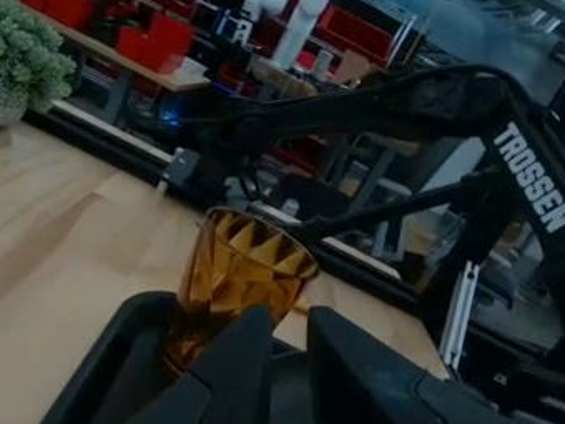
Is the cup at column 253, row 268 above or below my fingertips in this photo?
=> The cup at column 253, row 268 appears above the fingertips in the photo.
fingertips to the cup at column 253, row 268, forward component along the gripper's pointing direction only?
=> 238mm or so.
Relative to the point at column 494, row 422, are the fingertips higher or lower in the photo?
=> The fingertips are higher in the photo.
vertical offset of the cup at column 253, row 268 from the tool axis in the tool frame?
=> It's 85mm down in the gripper's frame.
